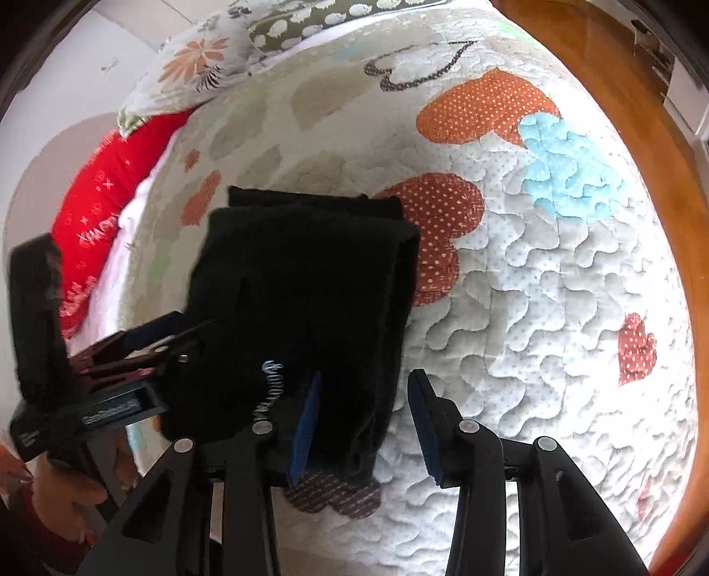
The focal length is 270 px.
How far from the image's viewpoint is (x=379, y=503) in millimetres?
134

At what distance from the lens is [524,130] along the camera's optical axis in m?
0.134

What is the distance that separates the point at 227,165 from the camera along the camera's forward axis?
29.2cm

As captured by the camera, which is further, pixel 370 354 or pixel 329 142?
pixel 329 142

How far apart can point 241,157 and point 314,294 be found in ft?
0.860

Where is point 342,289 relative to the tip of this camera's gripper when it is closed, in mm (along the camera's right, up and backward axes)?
(-10, 44, -3)

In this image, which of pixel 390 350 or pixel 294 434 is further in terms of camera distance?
pixel 390 350

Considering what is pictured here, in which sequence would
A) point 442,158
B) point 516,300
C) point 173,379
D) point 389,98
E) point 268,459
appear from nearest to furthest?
1. point 268,459
2. point 173,379
3. point 516,300
4. point 442,158
5. point 389,98

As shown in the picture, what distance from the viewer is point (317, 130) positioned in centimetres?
22.5

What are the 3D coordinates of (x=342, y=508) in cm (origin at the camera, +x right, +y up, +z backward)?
(-1.2, -13.2, -14.2)

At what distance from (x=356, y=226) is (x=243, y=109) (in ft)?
1.198

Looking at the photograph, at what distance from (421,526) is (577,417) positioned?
0.107m

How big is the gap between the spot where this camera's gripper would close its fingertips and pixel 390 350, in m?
0.021

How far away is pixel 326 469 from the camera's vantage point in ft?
0.413

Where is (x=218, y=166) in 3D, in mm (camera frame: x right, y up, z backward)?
(-196, 191, -304)

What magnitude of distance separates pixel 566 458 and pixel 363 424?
0.093 m

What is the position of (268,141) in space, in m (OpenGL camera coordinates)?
(-0.108, 0.190, -0.262)

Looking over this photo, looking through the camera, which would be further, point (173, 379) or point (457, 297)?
point (457, 297)

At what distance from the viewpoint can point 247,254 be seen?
0.156 meters

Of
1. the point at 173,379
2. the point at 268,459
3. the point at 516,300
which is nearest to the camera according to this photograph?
the point at 268,459

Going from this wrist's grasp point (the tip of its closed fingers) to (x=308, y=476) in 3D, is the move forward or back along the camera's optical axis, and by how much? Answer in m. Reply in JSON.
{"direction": "forward", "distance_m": 0.029}

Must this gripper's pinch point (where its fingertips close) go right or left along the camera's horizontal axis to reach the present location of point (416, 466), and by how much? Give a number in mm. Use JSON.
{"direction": "right", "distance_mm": 30}

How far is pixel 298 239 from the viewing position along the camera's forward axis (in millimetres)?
144

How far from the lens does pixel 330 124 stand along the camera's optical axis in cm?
21.8

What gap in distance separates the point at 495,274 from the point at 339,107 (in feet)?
0.722

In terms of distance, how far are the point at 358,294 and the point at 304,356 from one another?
4.2cm

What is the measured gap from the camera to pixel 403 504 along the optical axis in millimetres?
128
